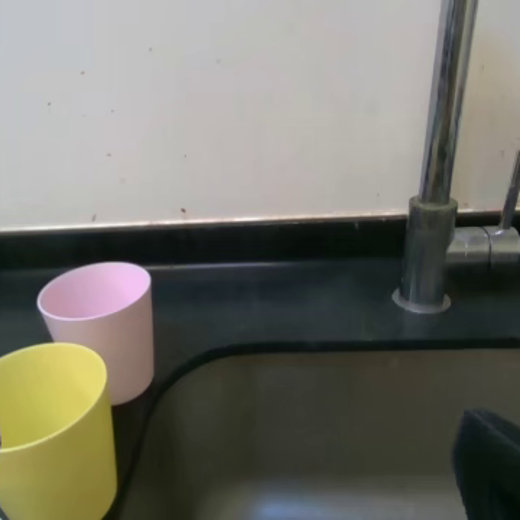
Prompt: Which would a vertical shutter slit moving right-to-left across the frame expose first, the yellow cup at (54, 475) or the faucet?
Response: the faucet

Prompt: If a tool sweeps the pink cup at (96, 298) rightward in the camera image, does the pink cup at (96, 298) get closer to the faucet?
Response: yes

Prompt: Pulled directly away from the camera, would the yellow cup at (54, 475) lead the way ahead of the faucet?
Response: no

Prompt: Using screen coordinates where y increases downward, is the dy needed to move a cursor from the pink cup at (96, 298) to the yellow cup at (54, 475) positive or negative?
Response: positive

Prompt: After mirroring the image top-to-bottom, on which side of the gripper, right or left, would the pink cup at (96, 298) sit?
Response: left

Prompt: Cutting away the image from the top down, is the yellow cup at (54, 475) gone before the pink cup at (96, 298)?
Response: no

